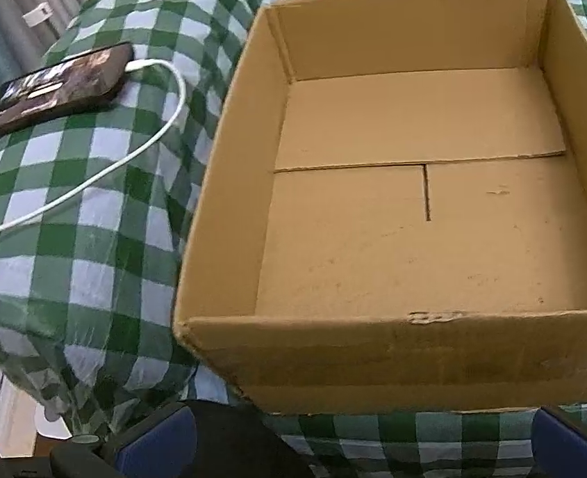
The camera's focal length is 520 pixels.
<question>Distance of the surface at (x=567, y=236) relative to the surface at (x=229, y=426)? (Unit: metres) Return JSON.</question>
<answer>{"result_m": 0.288}</answer>
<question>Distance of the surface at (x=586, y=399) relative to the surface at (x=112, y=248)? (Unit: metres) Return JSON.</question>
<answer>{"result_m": 0.339}</answer>
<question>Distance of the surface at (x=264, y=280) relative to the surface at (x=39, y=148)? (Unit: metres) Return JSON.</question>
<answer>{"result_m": 0.207}</answer>
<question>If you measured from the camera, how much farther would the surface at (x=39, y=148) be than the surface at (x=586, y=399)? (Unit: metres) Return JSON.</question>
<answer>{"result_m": 0.072}</answer>
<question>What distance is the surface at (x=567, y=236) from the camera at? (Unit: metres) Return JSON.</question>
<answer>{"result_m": 0.344}</answer>
